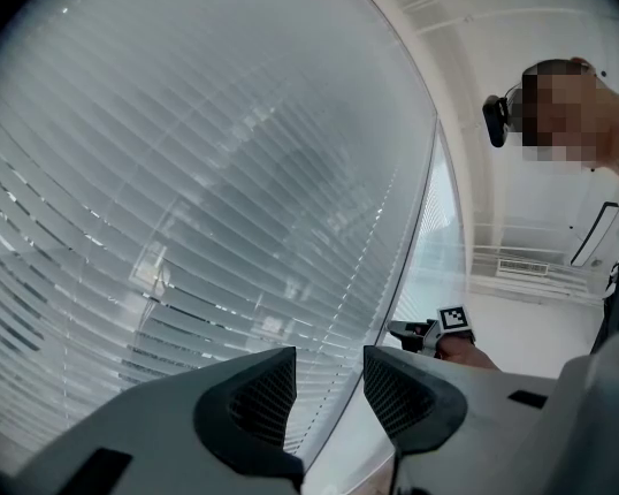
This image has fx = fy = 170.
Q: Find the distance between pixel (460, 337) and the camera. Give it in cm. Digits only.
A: 24.0
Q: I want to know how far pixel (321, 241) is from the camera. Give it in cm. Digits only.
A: 25.0
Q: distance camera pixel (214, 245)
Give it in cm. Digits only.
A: 16.7
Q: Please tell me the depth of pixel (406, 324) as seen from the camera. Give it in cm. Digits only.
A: 34.1
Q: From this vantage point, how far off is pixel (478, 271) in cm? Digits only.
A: 216.6
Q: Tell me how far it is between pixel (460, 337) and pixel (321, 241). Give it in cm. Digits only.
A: 33.6
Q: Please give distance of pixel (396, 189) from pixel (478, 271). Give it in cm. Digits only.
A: 325.1
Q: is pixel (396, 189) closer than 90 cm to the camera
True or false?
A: True.
